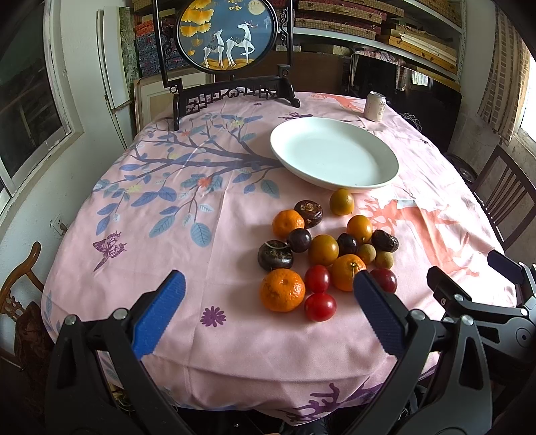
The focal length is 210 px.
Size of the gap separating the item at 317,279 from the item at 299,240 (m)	0.020
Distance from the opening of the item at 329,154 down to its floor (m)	0.030
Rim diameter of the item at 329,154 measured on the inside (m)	0.248
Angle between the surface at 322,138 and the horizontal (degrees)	6
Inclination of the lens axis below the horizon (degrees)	49
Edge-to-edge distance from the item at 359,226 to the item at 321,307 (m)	0.084
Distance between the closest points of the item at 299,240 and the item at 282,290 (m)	0.027
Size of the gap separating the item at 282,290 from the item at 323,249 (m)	0.033
